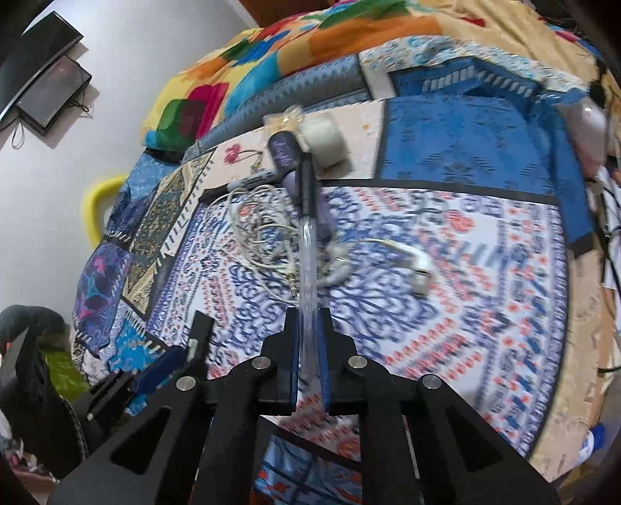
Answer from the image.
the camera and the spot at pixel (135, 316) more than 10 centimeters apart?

Yes.

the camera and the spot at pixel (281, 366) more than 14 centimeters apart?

No.

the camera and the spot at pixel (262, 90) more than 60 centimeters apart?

No.

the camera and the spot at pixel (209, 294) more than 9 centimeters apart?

Yes.

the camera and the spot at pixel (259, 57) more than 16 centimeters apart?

Yes.

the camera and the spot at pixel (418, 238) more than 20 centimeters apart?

No.

